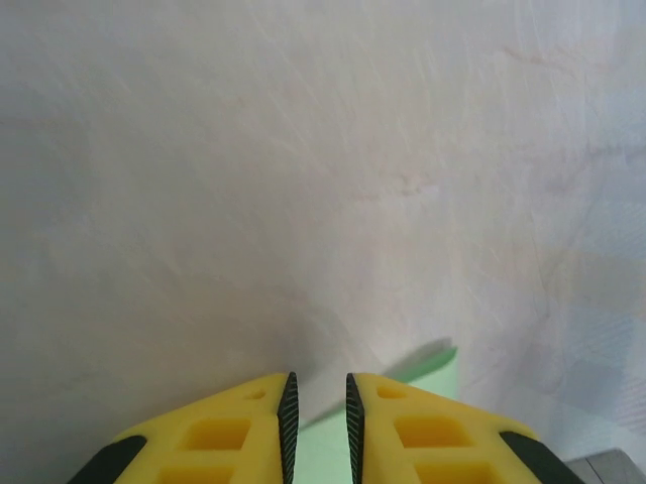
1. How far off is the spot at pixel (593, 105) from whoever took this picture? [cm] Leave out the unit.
18.7
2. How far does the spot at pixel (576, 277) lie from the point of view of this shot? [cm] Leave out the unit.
20.9
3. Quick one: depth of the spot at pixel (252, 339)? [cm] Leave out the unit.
8.7
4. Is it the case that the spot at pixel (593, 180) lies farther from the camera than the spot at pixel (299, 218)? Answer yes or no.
yes
